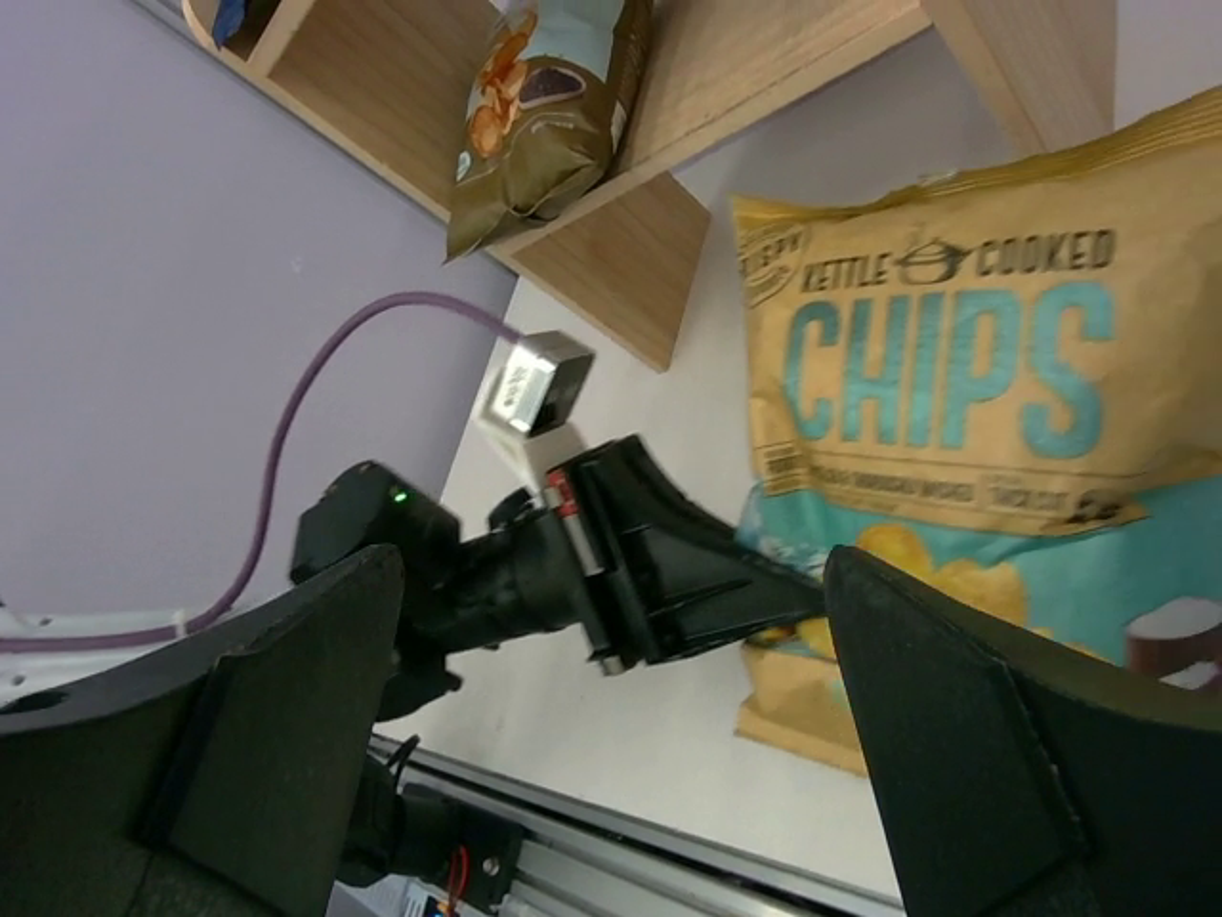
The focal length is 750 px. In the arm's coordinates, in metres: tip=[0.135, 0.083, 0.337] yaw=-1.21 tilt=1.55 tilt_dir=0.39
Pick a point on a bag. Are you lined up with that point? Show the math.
Bag: pixel (554, 94)
Where the gripper would land if lowered vertically: (1146, 827)
Error right in the image ≈ -0.100 m
Error up in the image ≈ 0.412 m
Image right, in the arm's axes = (cos(yaw), sin(yaw)) = (cos(-1.21), sin(-1.21)) = (0.353, -0.936)
Image up, in the arm's axes = (-sin(yaw), cos(yaw)) = (0.936, 0.353)
Move = error right × image right + error up × image up = -0.100 × (0.353, -0.936) + 0.412 × (0.936, 0.353) = (0.350, 0.239) m
New position = tip + move = (0.135, 0.083) + (0.350, 0.239) = (0.485, 0.322) m
Length of the move = √(0.350² + 0.239²) = 0.424 m
Lined up (within 0.02 m)? 0.424 ≥ 0.02, so no
